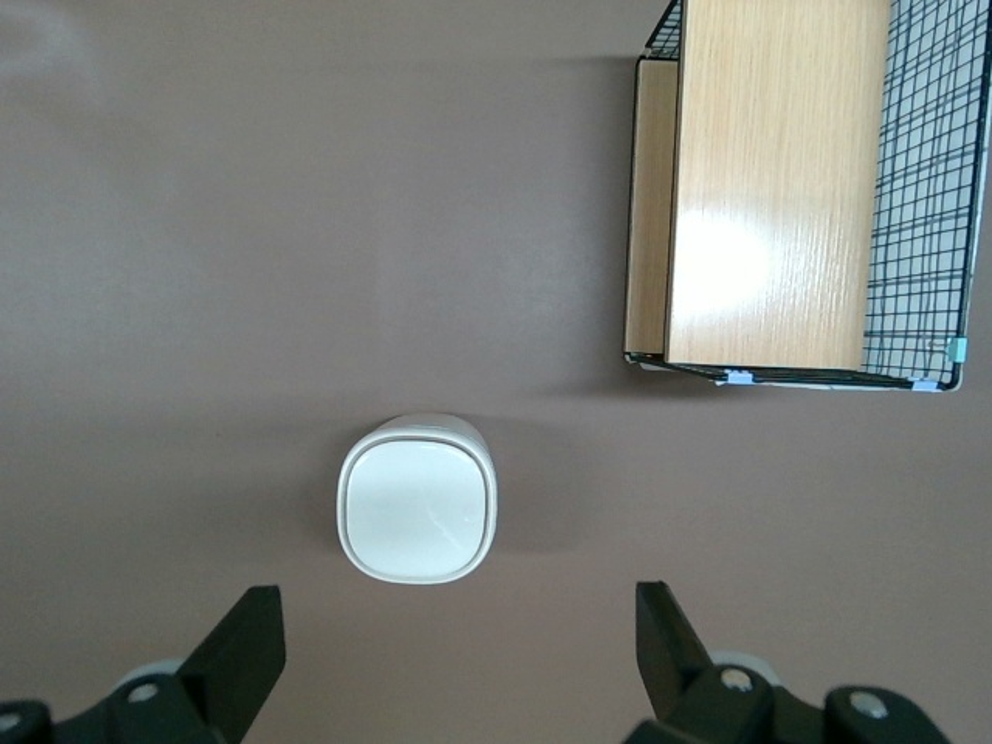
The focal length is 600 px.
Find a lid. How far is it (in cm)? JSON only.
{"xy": [414, 512], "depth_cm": 49.5}
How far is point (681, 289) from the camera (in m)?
0.463
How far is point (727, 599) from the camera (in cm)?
65.0
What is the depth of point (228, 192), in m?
0.605
